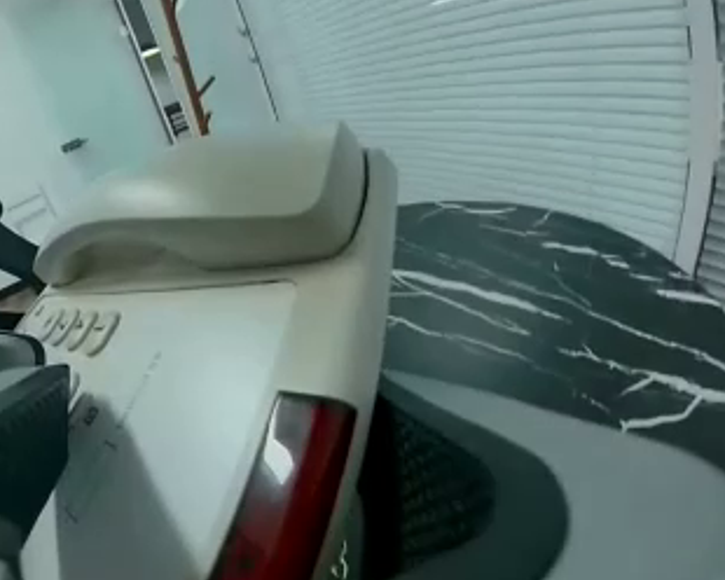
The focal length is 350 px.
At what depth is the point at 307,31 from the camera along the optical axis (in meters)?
0.770

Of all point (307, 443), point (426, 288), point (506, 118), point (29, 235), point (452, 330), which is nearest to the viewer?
point (307, 443)

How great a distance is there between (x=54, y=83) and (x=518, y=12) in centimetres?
306.7

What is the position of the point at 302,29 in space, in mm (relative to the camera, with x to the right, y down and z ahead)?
(-108, -679, 776)

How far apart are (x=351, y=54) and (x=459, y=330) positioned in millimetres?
663

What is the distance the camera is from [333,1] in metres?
0.667

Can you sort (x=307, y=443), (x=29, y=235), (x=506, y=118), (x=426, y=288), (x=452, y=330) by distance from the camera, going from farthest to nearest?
(x=29, y=235), (x=506, y=118), (x=426, y=288), (x=452, y=330), (x=307, y=443)

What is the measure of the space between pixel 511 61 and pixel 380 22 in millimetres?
290

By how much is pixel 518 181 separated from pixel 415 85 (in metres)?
0.279

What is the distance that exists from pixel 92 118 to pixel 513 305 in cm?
306.6

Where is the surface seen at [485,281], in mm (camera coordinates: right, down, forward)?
(171, -8, 525)

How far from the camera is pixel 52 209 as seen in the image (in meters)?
2.083

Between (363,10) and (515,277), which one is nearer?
(515,277)

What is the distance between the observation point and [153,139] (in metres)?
2.425

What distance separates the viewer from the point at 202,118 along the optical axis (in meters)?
0.983

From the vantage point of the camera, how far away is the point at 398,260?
60.1 centimetres

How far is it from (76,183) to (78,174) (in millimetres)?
86

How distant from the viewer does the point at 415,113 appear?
2.424 ft

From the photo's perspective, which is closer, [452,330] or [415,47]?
[452,330]

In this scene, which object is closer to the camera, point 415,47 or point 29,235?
point 415,47

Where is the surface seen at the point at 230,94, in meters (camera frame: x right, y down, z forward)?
(-0.489, -0.784, 1.208)

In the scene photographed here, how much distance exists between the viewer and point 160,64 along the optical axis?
2183mm

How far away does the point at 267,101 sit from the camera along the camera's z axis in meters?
1.058
